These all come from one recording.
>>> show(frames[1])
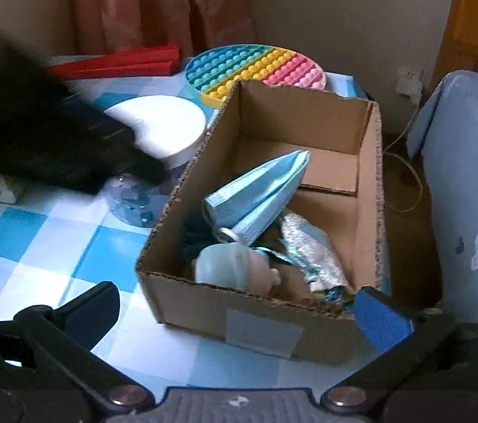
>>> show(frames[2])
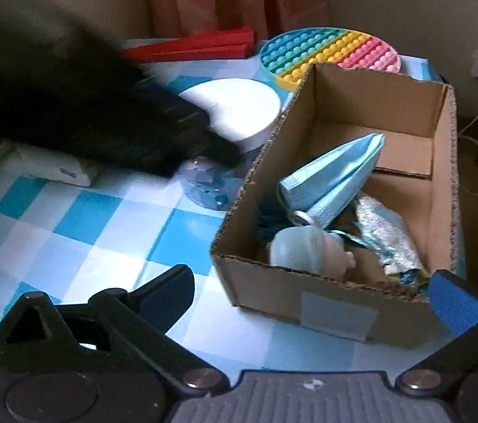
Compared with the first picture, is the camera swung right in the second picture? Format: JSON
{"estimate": "no"}

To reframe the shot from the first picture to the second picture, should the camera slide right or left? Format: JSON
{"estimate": "left"}

